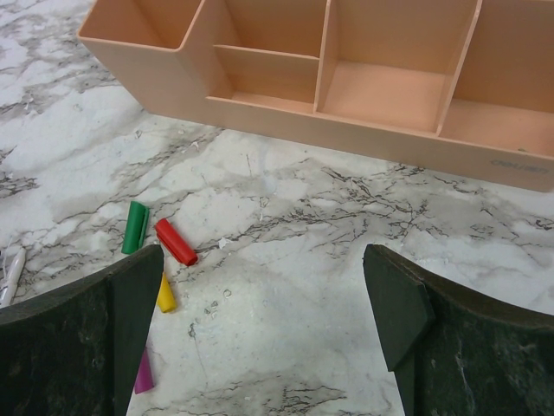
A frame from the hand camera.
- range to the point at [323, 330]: 22.3 centimetres
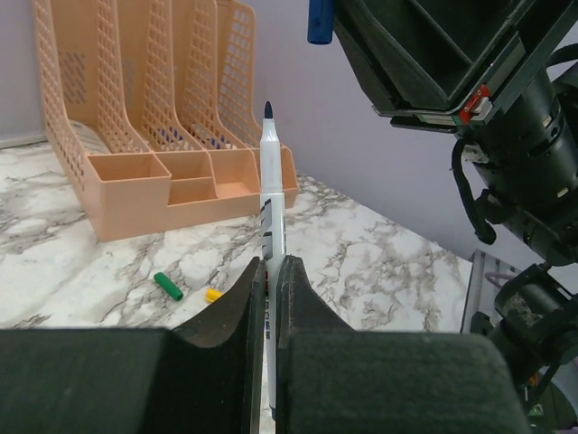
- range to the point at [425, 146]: 67.5 centimetres
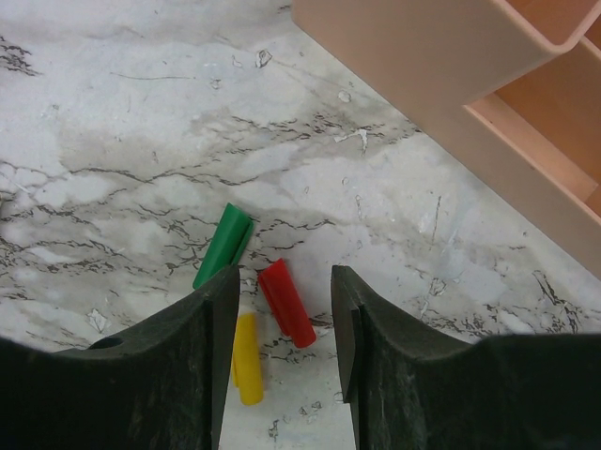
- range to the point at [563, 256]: 18.3 centimetres
